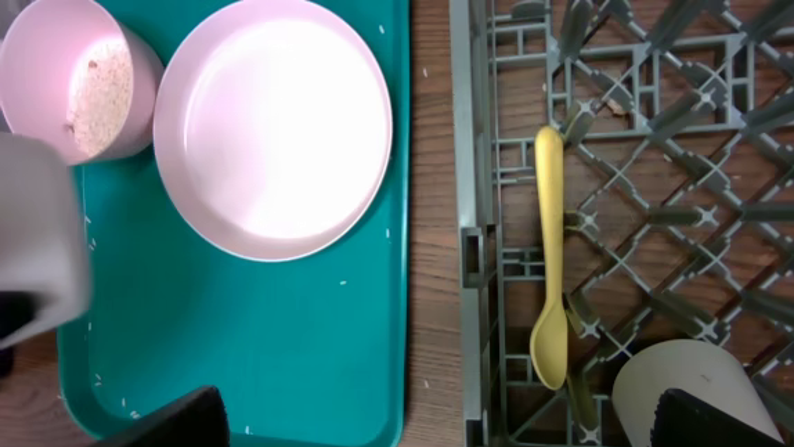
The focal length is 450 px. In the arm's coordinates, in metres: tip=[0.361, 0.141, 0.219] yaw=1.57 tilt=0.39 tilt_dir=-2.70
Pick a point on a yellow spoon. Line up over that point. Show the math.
Yellow spoon: pixel (548, 343)
Spot straight below the gripper: (484, 298)
Offset right in the image ~ 0.034 m
Offset up in the image ~ -0.034 m
Image right, in the arm's axes = (cos(yaw), sin(yaw)) = (cos(1.57), sin(1.57)) = (0.001, 1.000)
Image up, in the arm's axes = (-sin(yaw), cos(yaw)) = (-1.000, 0.001)
Move = offset right * image right + offset up * image up = 0.034 * (0.001, 1.000) + (-0.034) * (-1.000, 0.001) = (0.034, 0.034) m
Goal = tip + move = (0.361, 0.141) + (0.034, 0.034) = (0.395, 0.175) m
Length of the move = sqrt(0.034**2 + 0.034**2) = 0.048 m
Already lined up (within 0.02 m)? 0.048 >= 0.02, so no
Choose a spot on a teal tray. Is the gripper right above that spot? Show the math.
Teal tray: pixel (274, 331)
Spot straight below the gripper: (484, 298)
Offset right in the image ~ -0.171 m
Offset up in the image ~ -0.051 m
Image right, in the arm's axes = (cos(yaw), sin(yaw)) = (cos(1.57), sin(1.57)) = (0.001, 1.000)
Image up, in the arm's axes = (-sin(yaw), cos(yaw)) = (-1.000, 0.001)
Move = offset right * image right + offset up * image up = -0.171 * (0.001, 1.000) + (-0.051) * (-1.000, 0.001) = (0.051, -0.171) m
Goal = tip + move = (0.361, 0.141) + (0.051, -0.171) = (0.412, -0.030) m
Length of the move = sqrt(0.051**2 + (-0.171)**2) = 0.178 m
Lined up (within 0.02 m)? 0.178 >= 0.02, so no
